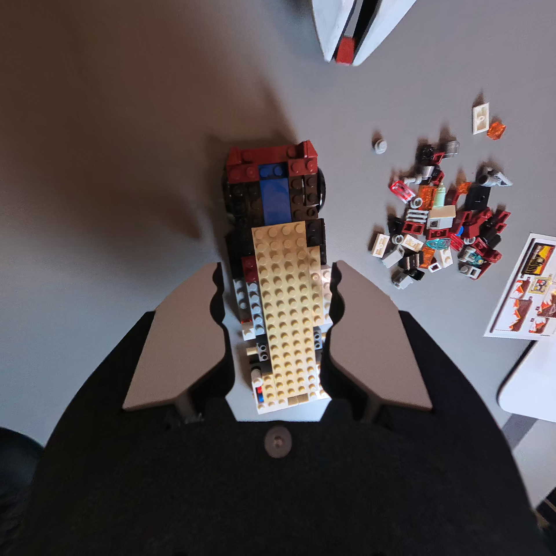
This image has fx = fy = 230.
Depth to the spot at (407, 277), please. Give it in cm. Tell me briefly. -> 17.6cm.
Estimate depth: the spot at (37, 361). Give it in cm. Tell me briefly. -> I'd estimate 15.4cm.
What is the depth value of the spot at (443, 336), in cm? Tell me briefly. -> 21.3cm, roughly.
